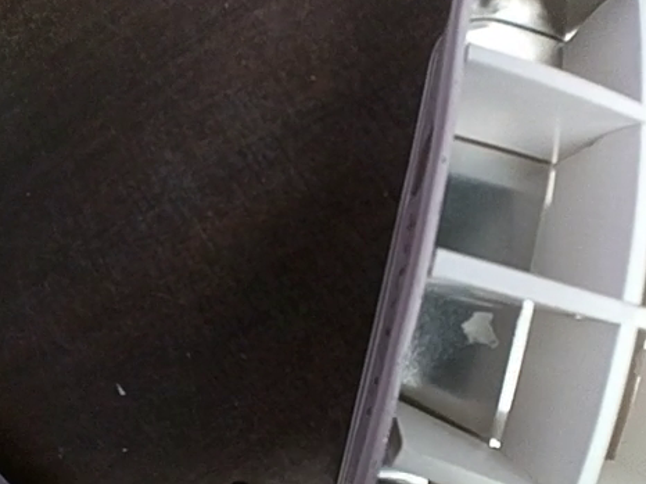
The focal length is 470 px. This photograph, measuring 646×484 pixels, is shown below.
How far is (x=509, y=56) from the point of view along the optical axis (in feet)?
0.285

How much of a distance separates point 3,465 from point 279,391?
4.82 inches

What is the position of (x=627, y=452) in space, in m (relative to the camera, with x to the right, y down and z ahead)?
(0.094, 0.065, 0.113)

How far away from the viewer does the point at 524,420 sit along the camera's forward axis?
0.113m

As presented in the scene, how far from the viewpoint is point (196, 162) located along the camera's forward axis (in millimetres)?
145

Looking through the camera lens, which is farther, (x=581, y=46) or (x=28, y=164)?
(x=28, y=164)

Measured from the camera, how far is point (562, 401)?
0.096m

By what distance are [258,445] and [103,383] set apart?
57mm

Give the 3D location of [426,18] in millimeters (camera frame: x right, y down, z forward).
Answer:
(34, -76, 143)

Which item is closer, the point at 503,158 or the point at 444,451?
the point at 444,451

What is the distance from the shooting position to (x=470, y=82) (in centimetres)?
9.7

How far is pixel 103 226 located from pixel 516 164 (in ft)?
0.444

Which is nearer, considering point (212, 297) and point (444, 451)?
point (444, 451)

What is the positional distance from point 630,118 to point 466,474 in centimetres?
8.7

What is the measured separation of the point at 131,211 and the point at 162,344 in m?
0.044

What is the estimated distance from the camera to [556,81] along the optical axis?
0.086 meters

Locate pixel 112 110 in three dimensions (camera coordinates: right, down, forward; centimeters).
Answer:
(-7.3, -4.6, 14.8)

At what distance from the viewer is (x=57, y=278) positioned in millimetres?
145

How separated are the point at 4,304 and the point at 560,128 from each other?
190 millimetres

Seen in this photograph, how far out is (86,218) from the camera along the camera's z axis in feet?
0.478

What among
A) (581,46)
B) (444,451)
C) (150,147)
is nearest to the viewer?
(444,451)

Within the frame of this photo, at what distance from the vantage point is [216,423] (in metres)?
0.138

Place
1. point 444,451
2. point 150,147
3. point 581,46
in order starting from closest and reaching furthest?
point 444,451, point 581,46, point 150,147
